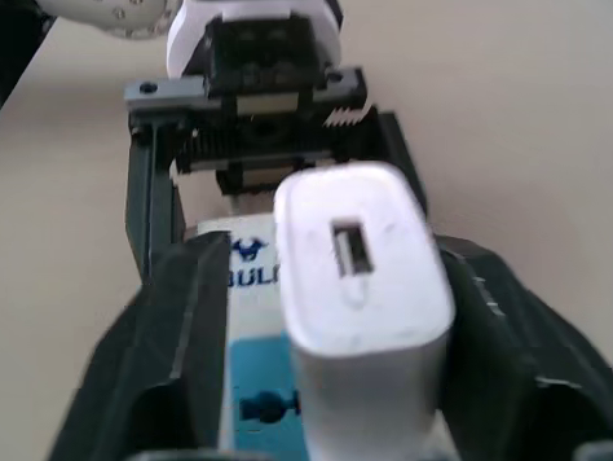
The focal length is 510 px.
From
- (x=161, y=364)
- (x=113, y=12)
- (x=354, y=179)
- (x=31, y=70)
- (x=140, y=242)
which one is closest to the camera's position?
(x=161, y=364)

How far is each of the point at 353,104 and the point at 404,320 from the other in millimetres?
103

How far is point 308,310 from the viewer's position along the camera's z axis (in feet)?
0.238

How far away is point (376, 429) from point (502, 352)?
0.027 meters

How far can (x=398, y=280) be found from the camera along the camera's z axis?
0.245 feet

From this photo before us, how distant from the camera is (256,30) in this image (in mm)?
156

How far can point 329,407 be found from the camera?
80 millimetres

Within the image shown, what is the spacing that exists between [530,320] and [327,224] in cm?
3.3

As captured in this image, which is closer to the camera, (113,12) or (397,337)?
(397,337)

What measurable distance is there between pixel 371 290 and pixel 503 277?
0.066 ft

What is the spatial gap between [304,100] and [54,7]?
5.66 inches

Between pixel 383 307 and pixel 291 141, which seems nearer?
pixel 383 307

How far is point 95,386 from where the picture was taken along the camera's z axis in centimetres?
6.0

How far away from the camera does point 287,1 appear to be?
0.521 ft

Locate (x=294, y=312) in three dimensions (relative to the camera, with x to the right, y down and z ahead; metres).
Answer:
(-0.002, 0.012, 0.073)

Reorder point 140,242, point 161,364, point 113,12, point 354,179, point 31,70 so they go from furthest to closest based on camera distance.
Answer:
point 31,70, point 113,12, point 140,242, point 354,179, point 161,364

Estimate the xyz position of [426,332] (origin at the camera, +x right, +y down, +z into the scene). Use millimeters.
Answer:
(16, 13, 71)

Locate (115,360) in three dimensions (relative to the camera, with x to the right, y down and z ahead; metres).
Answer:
(-0.023, 0.016, 0.062)

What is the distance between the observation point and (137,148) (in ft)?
0.516

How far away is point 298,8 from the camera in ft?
0.534

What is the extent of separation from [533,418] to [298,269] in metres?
0.036

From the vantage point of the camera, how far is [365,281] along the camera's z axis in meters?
0.075
